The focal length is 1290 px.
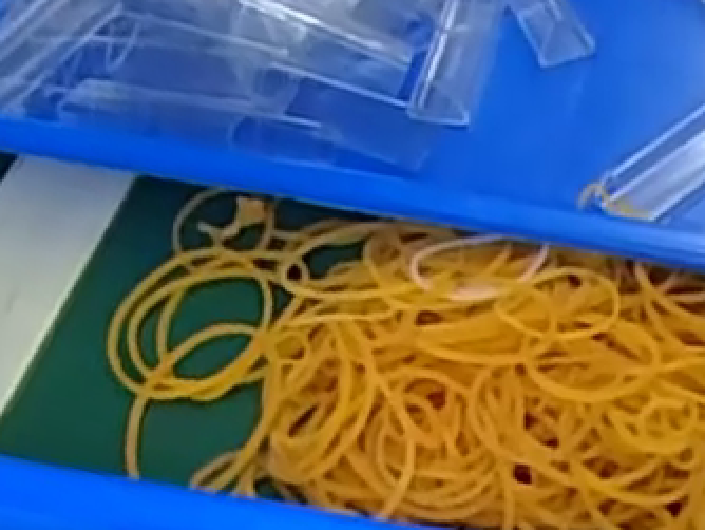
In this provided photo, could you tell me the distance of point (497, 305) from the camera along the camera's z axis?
1.014 ft

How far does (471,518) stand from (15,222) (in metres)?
0.176

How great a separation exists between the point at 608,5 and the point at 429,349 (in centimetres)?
16.3

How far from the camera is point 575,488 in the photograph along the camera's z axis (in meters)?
0.286

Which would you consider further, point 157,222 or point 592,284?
point 157,222

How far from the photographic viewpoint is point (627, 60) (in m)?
0.396

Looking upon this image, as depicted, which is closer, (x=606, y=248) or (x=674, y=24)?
(x=606, y=248)

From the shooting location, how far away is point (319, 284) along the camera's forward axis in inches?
13.58

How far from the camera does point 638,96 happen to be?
383 millimetres

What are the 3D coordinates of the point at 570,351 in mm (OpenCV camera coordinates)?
(52, 21, 302)

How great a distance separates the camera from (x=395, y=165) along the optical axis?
1.226 ft

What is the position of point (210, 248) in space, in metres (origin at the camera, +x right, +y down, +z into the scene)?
(-0.040, -0.005, 0.370)

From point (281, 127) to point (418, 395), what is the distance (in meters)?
0.105

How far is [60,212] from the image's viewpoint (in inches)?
15.26

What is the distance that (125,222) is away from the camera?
379 mm

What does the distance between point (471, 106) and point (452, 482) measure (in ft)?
0.446

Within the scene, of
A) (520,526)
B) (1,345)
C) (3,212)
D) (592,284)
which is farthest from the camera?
(3,212)

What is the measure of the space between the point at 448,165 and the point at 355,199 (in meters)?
0.038

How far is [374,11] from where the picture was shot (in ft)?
1.287

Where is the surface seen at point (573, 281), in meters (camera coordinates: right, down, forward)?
(0.056, 0.004, 0.325)

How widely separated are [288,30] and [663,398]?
16.1cm

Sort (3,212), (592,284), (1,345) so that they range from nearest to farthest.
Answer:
(592,284) < (1,345) < (3,212)
